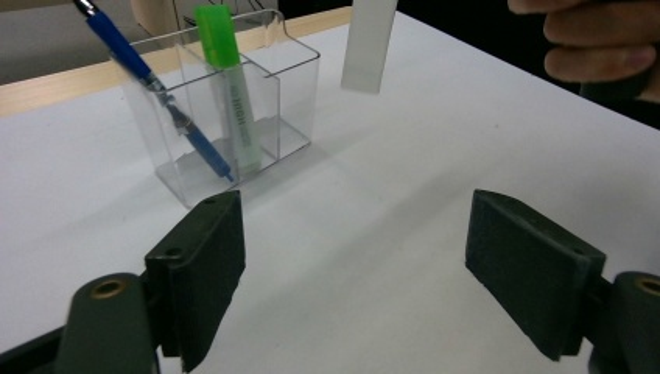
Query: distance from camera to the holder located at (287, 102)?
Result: Approximately 25.5 centimeters.
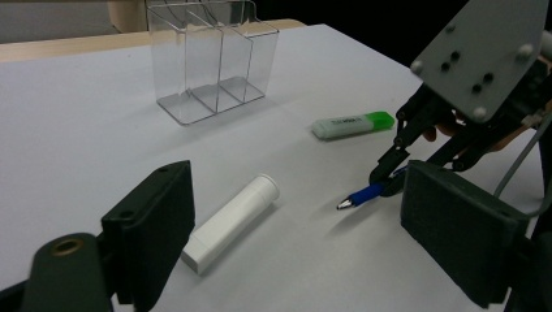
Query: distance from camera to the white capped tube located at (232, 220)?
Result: Approximately 20.4 centimeters.
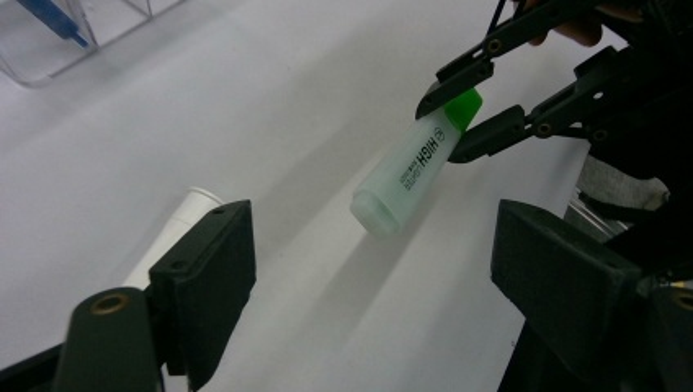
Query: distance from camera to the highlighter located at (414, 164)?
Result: Approximately 15.8 centimeters.
